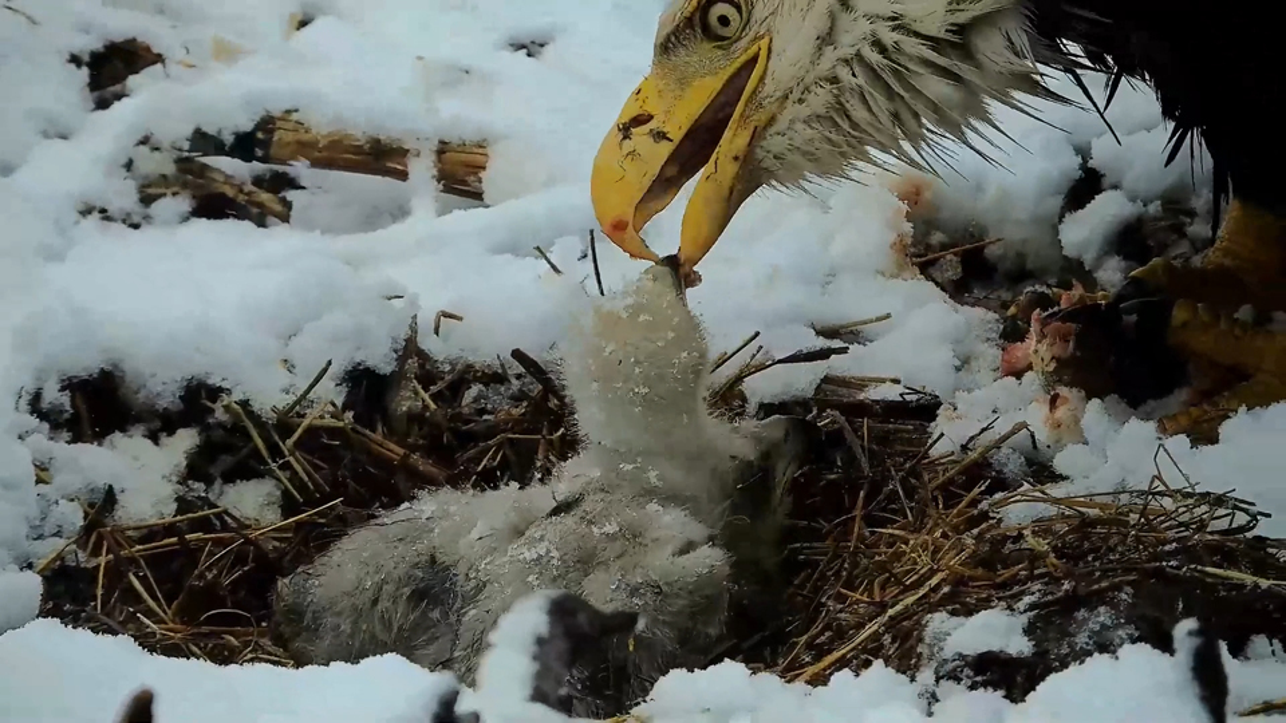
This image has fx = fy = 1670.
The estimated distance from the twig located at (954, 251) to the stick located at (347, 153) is 9 in.
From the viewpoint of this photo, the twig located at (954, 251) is 26 in away.
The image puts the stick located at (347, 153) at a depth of 25 in.
